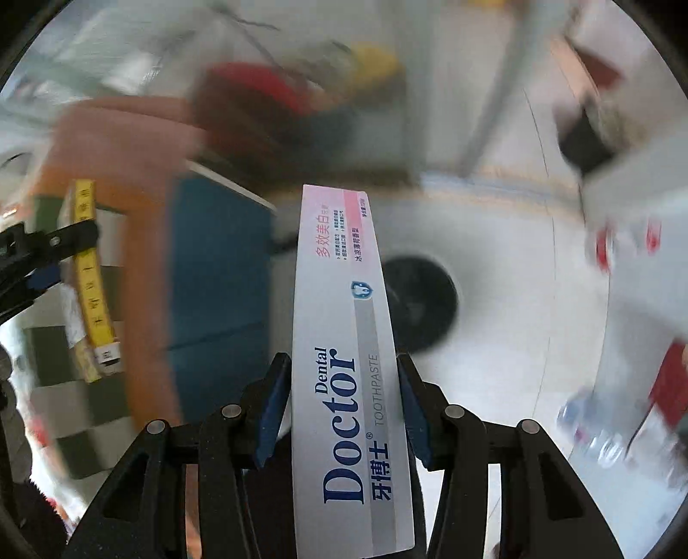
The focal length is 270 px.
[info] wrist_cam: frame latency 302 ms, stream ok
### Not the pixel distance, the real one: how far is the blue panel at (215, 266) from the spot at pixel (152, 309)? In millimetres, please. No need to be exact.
229 mm

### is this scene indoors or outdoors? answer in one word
indoors

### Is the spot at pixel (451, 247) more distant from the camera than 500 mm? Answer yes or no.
yes

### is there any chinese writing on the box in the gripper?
yes, there are chinese characters printed on the box.

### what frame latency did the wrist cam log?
the log shows a frame latency of 302 ms.

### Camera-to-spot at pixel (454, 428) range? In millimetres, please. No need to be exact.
66 mm

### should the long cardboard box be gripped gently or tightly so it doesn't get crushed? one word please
gently

